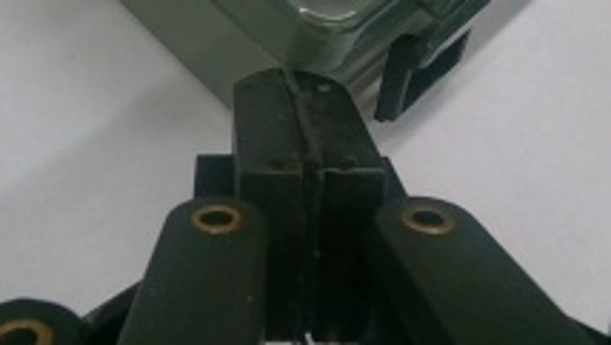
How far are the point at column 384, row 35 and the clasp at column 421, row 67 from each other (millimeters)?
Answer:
17 mm.
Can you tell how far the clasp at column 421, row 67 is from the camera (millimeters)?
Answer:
128 mm.
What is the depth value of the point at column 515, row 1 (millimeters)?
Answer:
174 mm.
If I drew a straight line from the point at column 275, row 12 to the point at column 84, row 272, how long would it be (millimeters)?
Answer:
60 mm.
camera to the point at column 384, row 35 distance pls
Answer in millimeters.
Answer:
115 mm.
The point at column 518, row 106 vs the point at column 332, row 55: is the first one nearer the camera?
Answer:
No.
